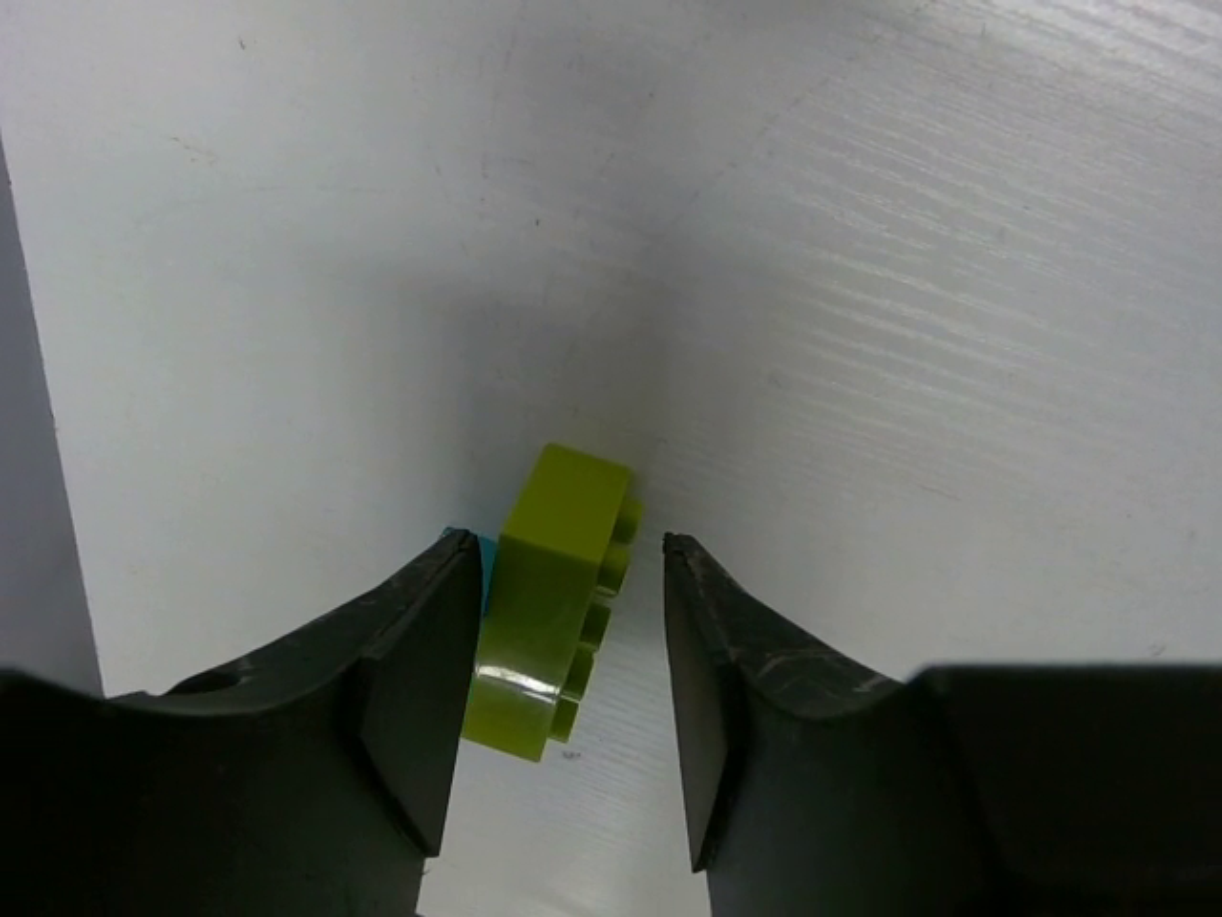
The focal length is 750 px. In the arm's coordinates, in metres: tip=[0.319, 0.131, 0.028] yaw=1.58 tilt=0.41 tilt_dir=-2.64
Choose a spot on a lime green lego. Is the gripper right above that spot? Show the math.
Lime green lego: pixel (556, 602)
Where the gripper would land: (569, 549)
Offset right in the picture ≈ 0.000 m
Offset up in the picture ≈ -0.003 m
Picture right, in the arm's axes = (cos(yaw), sin(yaw)) = (cos(1.58), sin(1.58)) = (-0.009, 1.000)
Picture up, in the arm's axes = (-sin(yaw), cos(yaw)) = (-1.000, -0.009)
Move = offset right · picture right + offset up · picture up = 0.000 · (-0.009, 1.000) + (-0.003) · (-1.000, -0.009) = (0.003, 0.000) m
Goal = tip + move = (0.319, 0.131) + (0.003, 0.000) = (0.322, 0.131) m
Distance to move = √(0.003² + 0.000²) = 0.003 m
Lined up (within 0.02 m)? 0.003 < 0.02, so yes
